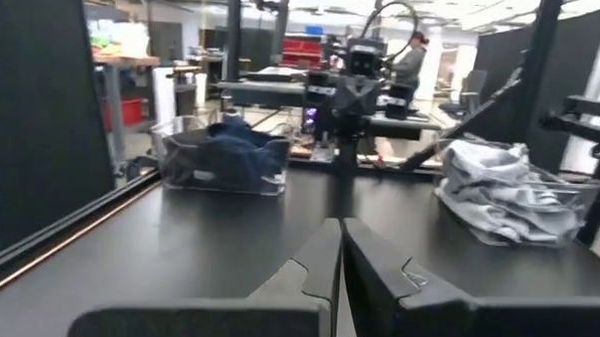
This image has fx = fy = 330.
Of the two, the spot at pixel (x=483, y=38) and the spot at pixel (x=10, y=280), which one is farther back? the spot at pixel (x=483, y=38)
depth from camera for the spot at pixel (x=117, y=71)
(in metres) 3.06 m
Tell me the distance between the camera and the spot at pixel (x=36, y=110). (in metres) 1.59 m
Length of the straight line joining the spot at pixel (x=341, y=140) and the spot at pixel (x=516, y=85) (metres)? 0.40 m
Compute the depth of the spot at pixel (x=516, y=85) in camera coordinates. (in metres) 0.69 m
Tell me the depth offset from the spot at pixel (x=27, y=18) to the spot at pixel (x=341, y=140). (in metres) -0.73 m
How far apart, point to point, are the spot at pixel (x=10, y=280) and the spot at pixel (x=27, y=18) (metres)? 1.62 m
